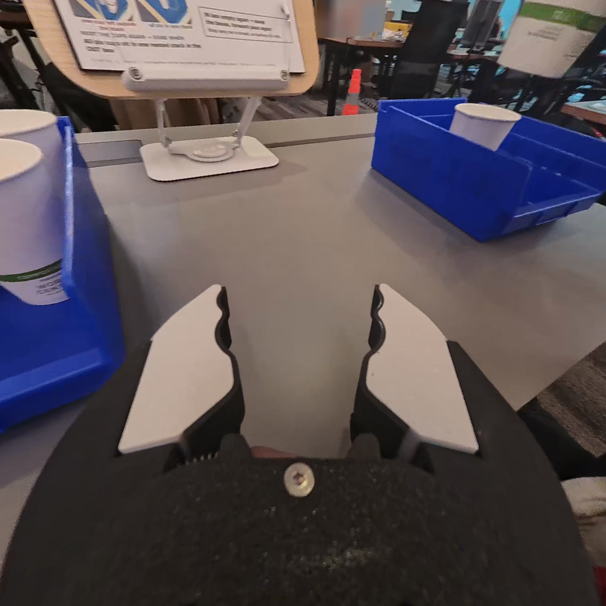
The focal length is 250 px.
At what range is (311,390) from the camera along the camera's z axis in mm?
200

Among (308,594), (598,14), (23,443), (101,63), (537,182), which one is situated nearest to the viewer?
(308,594)

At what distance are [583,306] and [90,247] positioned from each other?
1.564 ft

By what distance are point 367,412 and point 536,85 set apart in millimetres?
4541

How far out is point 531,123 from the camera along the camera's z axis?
1.346 feet

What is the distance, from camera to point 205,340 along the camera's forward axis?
0.088m

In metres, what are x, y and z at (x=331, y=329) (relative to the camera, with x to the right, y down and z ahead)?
(0.027, 0.025, 0.240)

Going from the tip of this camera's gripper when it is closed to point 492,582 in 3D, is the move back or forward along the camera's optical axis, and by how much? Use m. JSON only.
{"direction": "back", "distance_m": 0.106}

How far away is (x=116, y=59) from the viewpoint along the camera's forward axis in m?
0.287

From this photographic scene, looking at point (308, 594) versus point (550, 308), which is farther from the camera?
point (550, 308)

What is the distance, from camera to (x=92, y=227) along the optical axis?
214mm

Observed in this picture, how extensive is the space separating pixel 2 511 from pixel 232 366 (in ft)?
0.613

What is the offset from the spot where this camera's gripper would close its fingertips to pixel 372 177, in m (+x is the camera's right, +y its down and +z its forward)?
(0.129, -0.222, 0.326)

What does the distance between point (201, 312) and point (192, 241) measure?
24.4 cm

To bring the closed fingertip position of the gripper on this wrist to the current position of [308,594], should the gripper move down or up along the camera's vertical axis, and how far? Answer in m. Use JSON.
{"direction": "down", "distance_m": 0.052}

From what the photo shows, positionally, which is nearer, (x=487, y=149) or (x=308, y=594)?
(x=308, y=594)

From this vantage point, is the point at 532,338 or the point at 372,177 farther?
the point at 372,177

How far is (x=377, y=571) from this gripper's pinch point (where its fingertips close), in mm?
117

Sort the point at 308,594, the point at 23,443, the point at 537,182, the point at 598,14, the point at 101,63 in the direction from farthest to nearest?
the point at 537,182
the point at 101,63
the point at 598,14
the point at 23,443
the point at 308,594

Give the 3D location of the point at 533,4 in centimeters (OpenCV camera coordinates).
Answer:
(20.4, -26.4, 22.5)

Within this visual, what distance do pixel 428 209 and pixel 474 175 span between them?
8.5 centimetres

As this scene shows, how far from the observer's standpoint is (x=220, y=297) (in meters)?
0.112

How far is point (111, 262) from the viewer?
0.271 metres

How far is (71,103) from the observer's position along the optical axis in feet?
4.628

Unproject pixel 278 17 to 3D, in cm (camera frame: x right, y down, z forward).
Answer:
(-3.4, -39.7, 35.3)

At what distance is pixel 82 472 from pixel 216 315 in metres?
0.057

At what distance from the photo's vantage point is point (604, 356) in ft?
3.709
